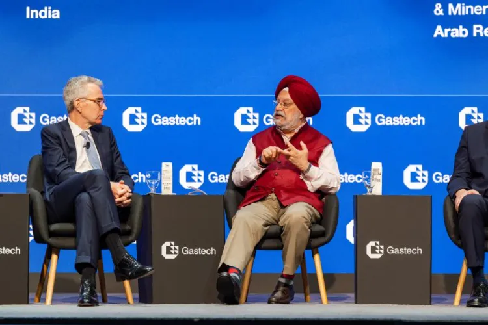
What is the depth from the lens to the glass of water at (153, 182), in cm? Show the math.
Opposite edges: (153, 170), (153, 193)
Actual size across the line of sight ≈ 12.9 cm
Size in the image = 193 - 170 = 23 px
Focal length ≈ 1660 px
Depth = focal length * actual size / size in the image = 1660 * 12.9 / 23 = 931.0 cm
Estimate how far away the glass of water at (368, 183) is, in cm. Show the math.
Opposite edges: (366, 170), (368, 194)
Actual size across the line of sight ≈ 13.4 cm
Size in the image = sqrt((368 - 366)^2 + (194 - 170)^2) = 24 px
Depth = focal length * actual size / size in the image = 1660 * 13.4 / 24 = 926.8 cm
